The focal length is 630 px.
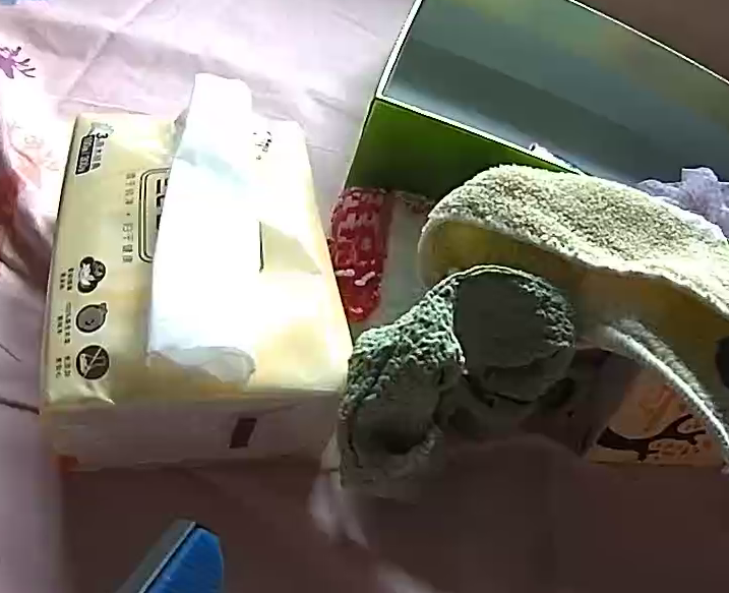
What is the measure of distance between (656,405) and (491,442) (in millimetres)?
63

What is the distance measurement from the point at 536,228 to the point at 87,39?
27.5 cm

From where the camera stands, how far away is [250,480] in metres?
0.194

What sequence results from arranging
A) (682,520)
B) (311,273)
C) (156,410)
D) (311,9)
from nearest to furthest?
(156,410) → (311,273) → (682,520) → (311,9)

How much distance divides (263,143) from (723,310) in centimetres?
16.9

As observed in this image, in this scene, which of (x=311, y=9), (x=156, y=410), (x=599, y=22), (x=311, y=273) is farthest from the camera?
(x=311, y=9)

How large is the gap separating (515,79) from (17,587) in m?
0.403

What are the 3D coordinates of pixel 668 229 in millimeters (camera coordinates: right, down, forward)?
(108, -26, 205)

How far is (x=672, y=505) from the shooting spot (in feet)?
0.740

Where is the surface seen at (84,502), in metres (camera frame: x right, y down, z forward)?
(-0.090, 0.061, 0.174)

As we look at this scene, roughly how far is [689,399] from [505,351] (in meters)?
0.058

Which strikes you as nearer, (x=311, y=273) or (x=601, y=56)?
(x=311, y=273)

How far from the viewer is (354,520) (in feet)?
0.637

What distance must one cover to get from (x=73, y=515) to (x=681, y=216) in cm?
23.5

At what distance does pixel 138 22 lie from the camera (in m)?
0.330

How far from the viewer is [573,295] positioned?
183mm

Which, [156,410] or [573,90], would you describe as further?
[573,90]

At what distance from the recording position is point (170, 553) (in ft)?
0.320

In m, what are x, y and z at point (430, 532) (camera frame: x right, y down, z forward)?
(0.020, 0.079, 0.198)

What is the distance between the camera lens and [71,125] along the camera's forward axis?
27.0cm

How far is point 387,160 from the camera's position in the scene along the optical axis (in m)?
0.242

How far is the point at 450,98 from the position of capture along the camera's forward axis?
0.368 m

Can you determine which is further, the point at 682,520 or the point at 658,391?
the point at 682,520
